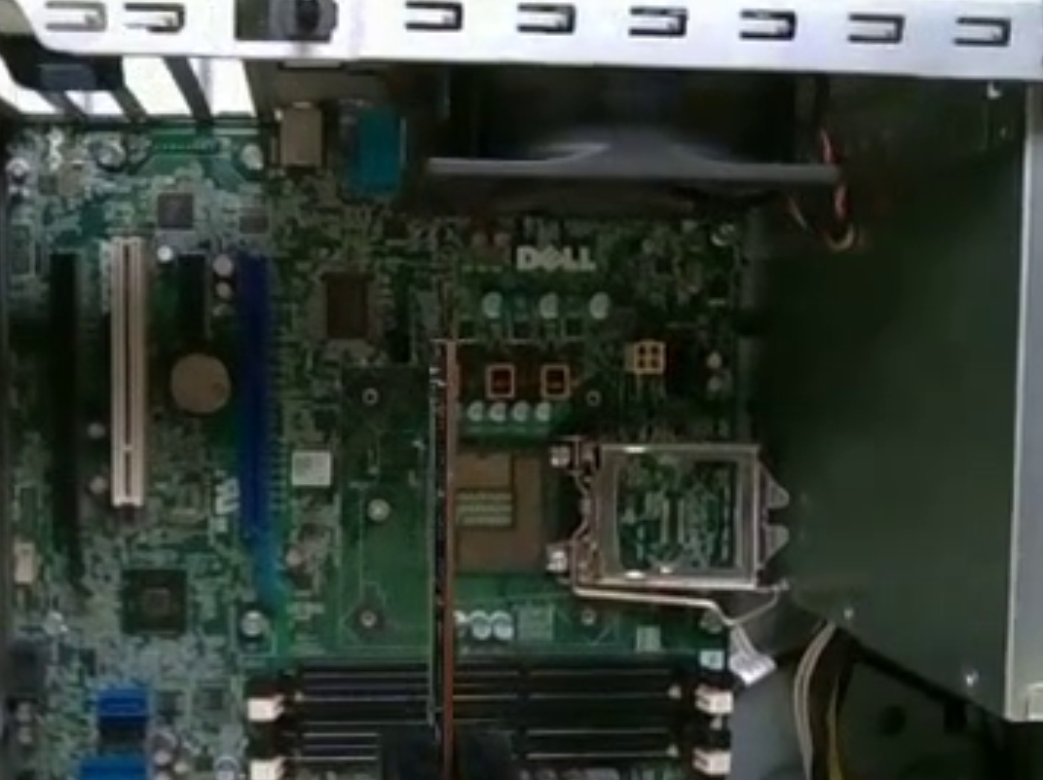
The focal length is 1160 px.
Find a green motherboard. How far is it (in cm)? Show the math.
Location: (258, 328)
Endpoints: (8, 491), (759, 469)
Size in pixels = sqrt((759 - 8)**2 + (491 - 469)**2) = 751 px
Actual size ~ 24.5 cm
Depth = focal length * actual size / size in pixels = 1160 * 24.5 / 751 = 37.8 cm
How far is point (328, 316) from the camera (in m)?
0.382
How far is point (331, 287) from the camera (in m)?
0.382
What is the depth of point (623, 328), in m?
0.388
